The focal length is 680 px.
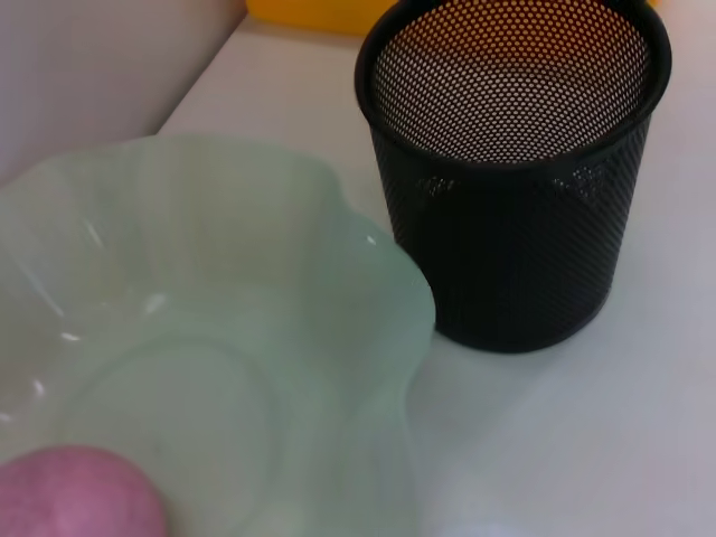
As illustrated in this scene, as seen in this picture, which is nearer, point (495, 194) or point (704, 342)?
point (495, 194)

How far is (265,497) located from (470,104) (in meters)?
0.16

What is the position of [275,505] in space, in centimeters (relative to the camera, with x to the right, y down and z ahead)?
(-2.5, 8.0, 23.5)

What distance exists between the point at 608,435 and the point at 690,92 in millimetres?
167

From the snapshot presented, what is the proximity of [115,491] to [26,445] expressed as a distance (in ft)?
0.28

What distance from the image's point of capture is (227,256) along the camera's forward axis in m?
0.28

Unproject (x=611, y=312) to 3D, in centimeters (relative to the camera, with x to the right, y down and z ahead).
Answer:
(9.6, 1.5, 25.3)

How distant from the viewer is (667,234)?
0.874 ft

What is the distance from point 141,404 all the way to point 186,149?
101mm

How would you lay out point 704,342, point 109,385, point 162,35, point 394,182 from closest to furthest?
point 394,182 < point 704,342 < point 109,385 < point 162,35

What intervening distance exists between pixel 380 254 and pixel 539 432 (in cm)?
8.2

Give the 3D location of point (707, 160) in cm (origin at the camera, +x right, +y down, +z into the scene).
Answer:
(14.7, -4.5, 28.2)

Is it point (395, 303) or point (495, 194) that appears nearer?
point (495, 194)

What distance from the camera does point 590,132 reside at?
8.85 inches

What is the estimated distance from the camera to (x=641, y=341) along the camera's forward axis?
24.4 cm

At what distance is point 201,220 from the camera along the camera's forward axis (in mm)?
279

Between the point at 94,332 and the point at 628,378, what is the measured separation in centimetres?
20.8

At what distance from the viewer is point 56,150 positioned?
30.7cm

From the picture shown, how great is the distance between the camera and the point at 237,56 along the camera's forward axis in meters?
0.38

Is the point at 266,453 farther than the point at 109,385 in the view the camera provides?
No

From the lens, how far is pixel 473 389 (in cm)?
24.6

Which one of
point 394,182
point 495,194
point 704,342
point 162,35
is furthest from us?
point 162,35

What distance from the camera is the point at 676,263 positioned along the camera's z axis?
259 mm
